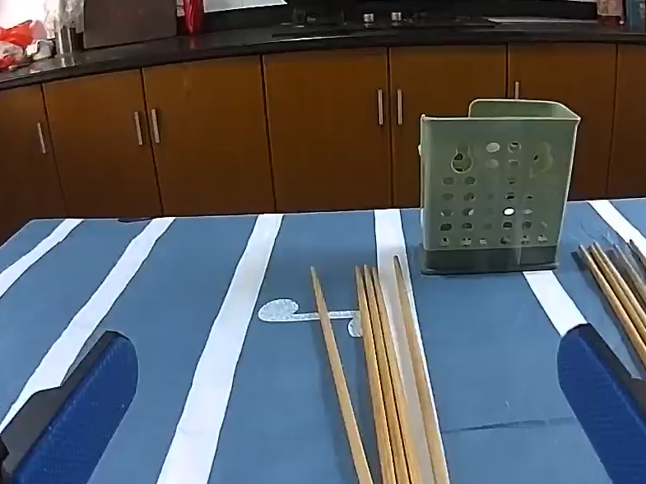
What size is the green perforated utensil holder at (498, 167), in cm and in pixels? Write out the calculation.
Real size ≈ 15.6 cm
Edges: (499, 99), (499, 271)
Size in the image = 271 − 99 = 172 px
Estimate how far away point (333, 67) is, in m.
1.487
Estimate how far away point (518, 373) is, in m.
0.313
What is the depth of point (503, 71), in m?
1.520
